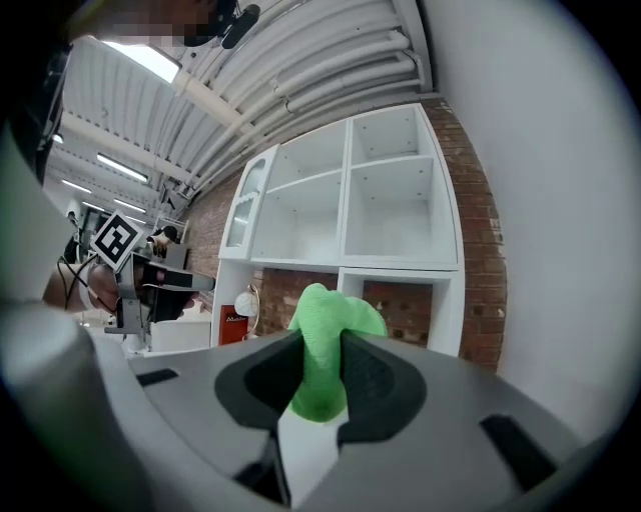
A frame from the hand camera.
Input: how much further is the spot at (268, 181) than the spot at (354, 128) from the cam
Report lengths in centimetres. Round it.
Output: 16
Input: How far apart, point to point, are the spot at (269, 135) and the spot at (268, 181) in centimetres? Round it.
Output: 110
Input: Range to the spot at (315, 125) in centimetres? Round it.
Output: 118
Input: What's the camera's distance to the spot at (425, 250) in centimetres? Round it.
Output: 51
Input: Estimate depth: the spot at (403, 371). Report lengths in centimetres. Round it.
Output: 5
